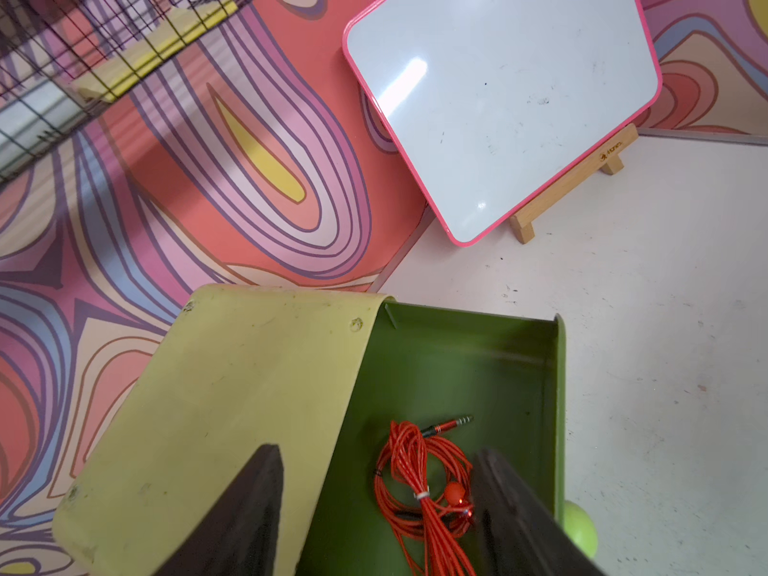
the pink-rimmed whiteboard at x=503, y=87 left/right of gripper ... right
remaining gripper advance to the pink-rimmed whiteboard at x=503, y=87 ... 0.384m
